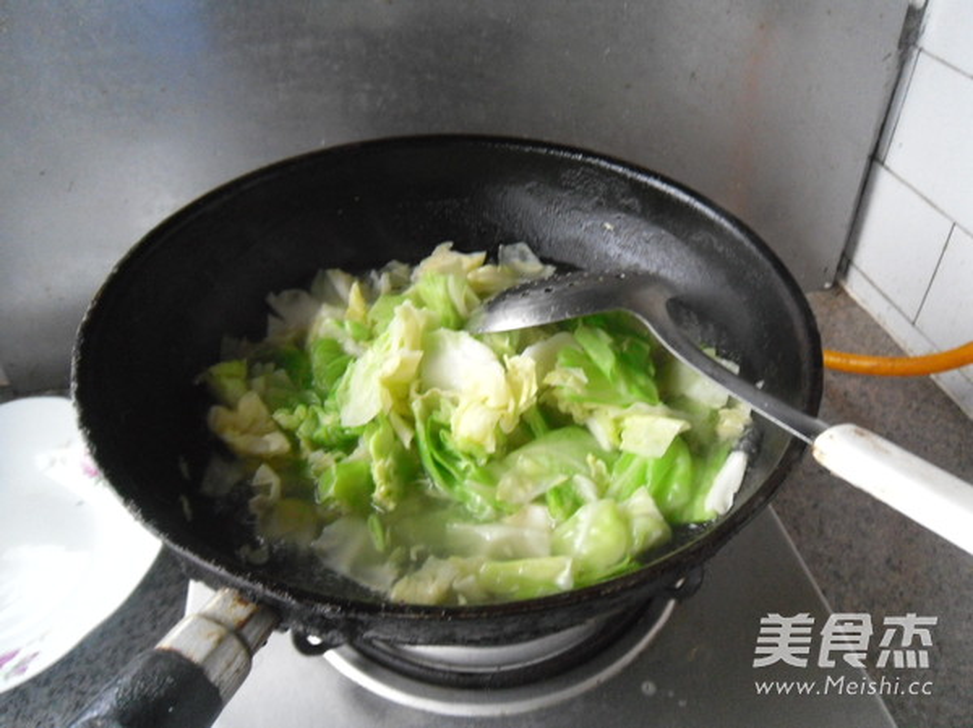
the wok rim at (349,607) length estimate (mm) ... 270
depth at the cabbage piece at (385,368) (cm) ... 54
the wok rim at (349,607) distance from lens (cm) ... 42
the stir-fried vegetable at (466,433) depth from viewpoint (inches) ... 21
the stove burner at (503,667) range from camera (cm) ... 53
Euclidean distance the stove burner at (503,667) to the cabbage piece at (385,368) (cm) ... 14
